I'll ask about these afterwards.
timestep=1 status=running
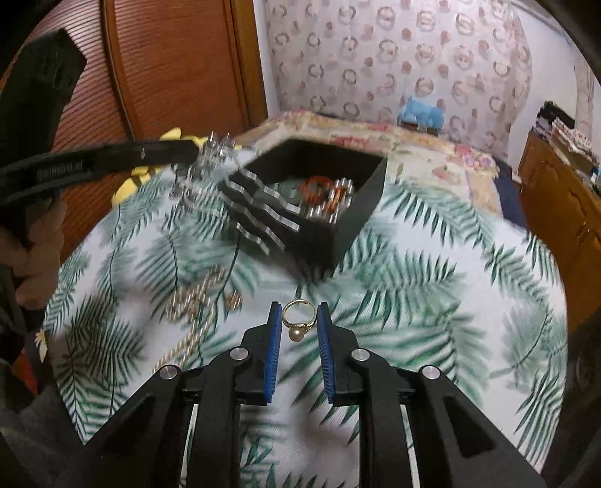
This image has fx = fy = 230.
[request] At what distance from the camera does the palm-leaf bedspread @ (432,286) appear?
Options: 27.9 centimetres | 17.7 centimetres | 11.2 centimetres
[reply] 17.7 centimetres
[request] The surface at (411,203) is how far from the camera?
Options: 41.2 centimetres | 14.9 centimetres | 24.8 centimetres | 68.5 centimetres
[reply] 24.8 centimetres
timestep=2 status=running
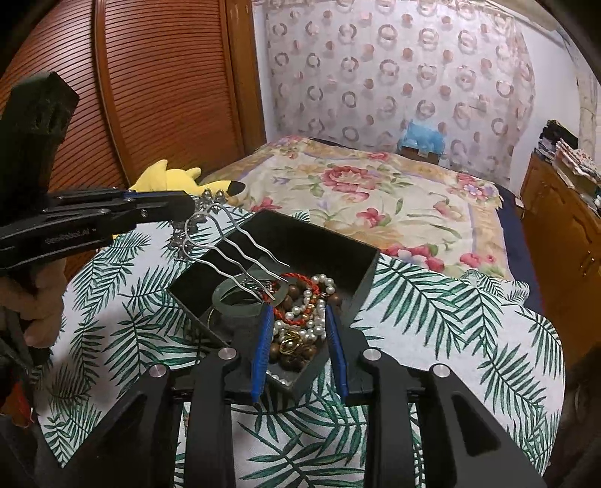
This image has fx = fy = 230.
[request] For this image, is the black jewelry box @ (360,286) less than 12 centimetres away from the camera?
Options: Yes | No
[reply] No
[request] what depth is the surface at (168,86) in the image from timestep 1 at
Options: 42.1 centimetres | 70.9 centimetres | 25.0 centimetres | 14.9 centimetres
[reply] 70.9 centimetres
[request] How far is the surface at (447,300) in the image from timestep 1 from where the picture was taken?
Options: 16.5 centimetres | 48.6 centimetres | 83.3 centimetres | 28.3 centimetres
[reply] 16.5 centimetres
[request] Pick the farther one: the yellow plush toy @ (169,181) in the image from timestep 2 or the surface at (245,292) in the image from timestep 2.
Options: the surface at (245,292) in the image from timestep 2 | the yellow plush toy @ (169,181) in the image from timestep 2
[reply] the yellow plush toy @ (169,181) in the image from timestep 2
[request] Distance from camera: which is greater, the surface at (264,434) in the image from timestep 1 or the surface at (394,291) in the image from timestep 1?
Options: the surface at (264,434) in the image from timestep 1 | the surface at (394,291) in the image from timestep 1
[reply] the surface at (394,291) in the image from timestep 1
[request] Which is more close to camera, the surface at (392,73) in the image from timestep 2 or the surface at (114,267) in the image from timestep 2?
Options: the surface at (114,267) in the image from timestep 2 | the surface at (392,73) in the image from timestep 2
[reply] the surface at (114,267) in the image from timestep 2
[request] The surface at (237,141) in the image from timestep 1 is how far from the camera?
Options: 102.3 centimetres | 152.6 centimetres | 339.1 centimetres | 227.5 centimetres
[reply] 102.3 centimetres
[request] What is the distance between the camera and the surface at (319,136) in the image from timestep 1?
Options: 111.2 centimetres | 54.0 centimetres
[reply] 111.2 centimetres
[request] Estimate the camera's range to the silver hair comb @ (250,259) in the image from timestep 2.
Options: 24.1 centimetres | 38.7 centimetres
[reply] 24.1 centimetres
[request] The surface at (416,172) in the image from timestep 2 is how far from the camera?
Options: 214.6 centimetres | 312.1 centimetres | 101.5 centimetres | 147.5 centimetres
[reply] 101.5 centimetres
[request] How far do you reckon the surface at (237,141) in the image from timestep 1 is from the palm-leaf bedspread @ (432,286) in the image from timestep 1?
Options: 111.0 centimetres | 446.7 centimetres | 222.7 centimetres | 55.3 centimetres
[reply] 111.0 centimetres
